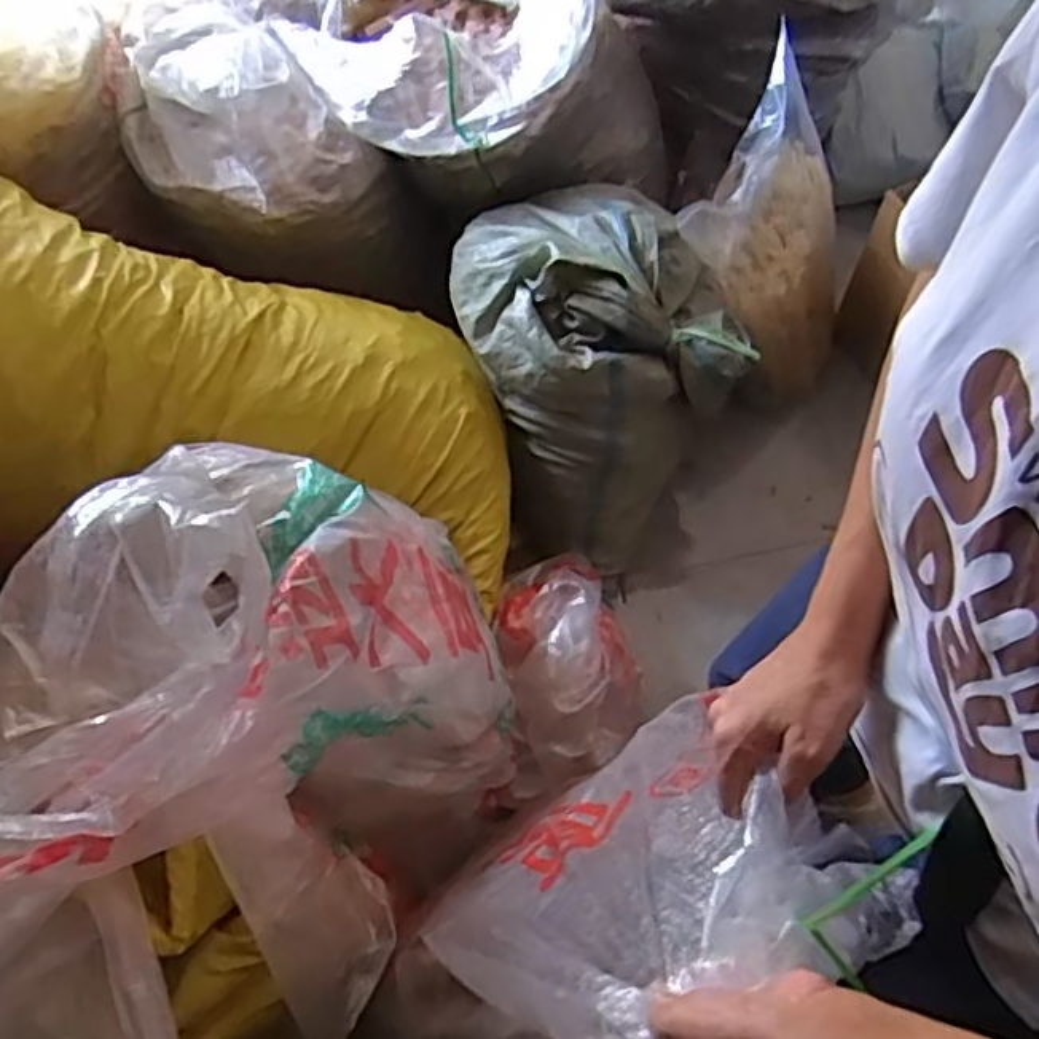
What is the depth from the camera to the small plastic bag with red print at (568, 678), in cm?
124.6
